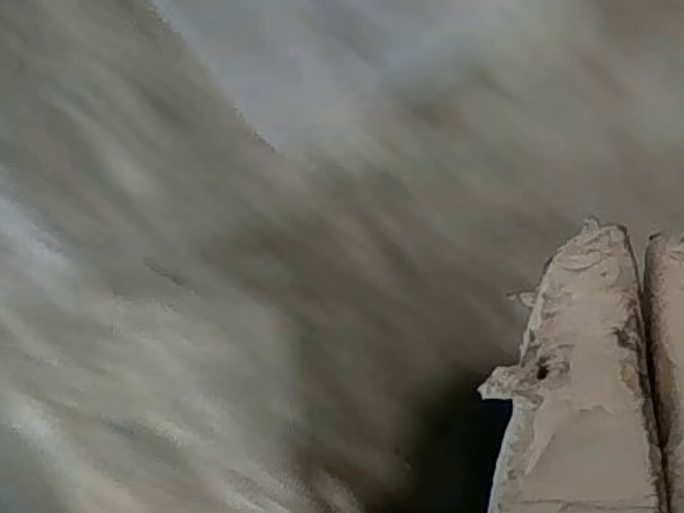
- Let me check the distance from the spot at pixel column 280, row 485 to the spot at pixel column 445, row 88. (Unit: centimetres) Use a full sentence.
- The distance separating the spot at pixel column 280, row 485 and the spot at pixel column 445, row 88 is roughly 41.5 centimetres.
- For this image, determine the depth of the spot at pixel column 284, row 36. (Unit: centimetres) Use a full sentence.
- The range from the camera to the spot at pixel column 284, row 36 is 52.1 centimetres.
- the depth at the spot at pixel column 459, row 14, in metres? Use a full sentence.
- The estimated depth of the spot at pixel column 459, row 14 from the camera is 0.453 metres.
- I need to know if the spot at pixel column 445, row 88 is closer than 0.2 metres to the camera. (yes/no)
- no
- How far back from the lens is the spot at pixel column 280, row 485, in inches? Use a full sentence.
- The z-distance from the camera to the spot at pixel column 280, row 485 is 30.2 inches.
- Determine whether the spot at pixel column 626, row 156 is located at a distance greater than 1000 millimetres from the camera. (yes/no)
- no
